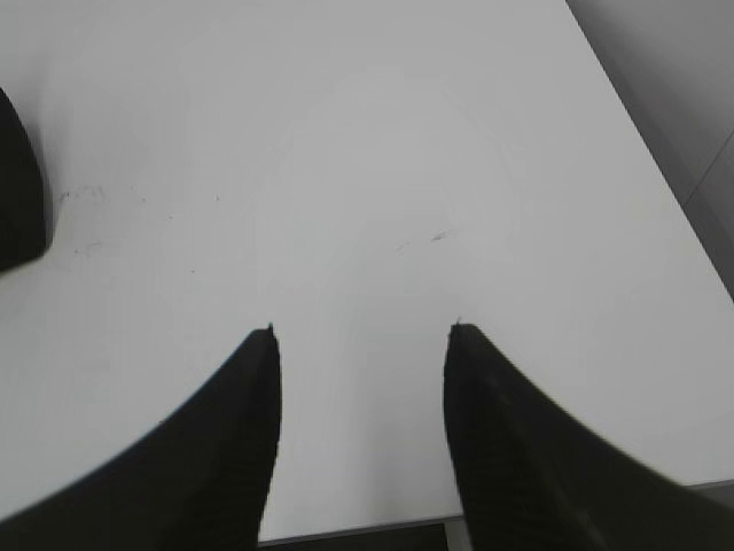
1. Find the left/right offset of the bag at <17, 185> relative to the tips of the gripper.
9.3 inches to the left
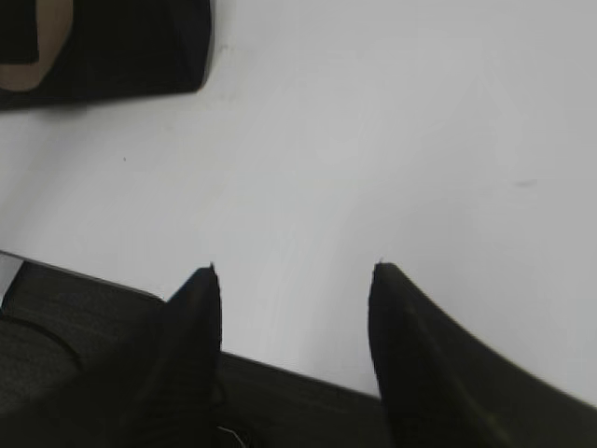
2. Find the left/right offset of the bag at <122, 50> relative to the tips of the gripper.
5.1 inches to the left
